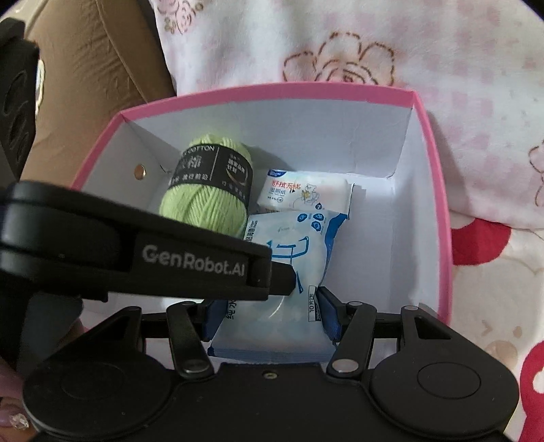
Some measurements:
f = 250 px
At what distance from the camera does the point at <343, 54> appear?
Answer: 15.5 centimeters.
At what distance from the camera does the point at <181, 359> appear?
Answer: 5.8 centimeters.
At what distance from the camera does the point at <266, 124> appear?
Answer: 20.4 centimeters.
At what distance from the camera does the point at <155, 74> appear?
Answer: 23.4 centimeters.
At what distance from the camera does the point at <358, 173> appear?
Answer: 23.6 centimeters.
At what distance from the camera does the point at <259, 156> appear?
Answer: 24.2 centimeters.
